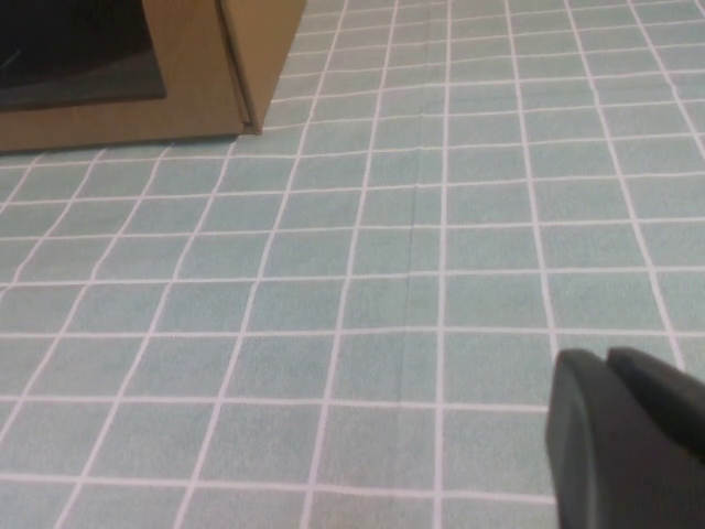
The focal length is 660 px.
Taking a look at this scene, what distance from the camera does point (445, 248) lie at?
0.36 metres

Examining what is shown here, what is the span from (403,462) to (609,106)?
0.988 ft

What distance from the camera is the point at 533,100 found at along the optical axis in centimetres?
46.0

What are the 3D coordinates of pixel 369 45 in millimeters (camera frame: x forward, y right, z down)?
(565, 23, -198)

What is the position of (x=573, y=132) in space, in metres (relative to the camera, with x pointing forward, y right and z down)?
(0.424, 0.146, -0.093)

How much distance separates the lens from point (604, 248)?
0.34 m

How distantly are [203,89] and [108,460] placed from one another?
0.868 feet

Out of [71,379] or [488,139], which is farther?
[488,139]

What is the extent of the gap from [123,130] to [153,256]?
5.51 inches

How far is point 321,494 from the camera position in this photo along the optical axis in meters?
0.26

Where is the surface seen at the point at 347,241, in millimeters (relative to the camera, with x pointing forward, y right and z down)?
(371, 3, -21)

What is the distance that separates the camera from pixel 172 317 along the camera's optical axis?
34.3 centimetres

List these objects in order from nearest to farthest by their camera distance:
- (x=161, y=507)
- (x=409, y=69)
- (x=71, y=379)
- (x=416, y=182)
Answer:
(x=161, y=507)
(x=71, y=379)
(x=416, y=182)
(x=409, y=69)

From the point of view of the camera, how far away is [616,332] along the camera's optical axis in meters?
0.30

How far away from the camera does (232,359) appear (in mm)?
315

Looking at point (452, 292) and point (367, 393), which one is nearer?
point (367, 393)

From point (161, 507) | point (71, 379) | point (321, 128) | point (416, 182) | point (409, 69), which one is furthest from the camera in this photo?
point (409, 69)

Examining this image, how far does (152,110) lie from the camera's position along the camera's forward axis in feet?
1.52

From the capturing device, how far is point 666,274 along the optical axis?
32.0 centimetres

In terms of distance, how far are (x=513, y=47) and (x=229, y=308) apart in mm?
331

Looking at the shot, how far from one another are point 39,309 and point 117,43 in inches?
7.31

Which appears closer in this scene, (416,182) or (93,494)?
(93,494)

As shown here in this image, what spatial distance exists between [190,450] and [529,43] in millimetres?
415
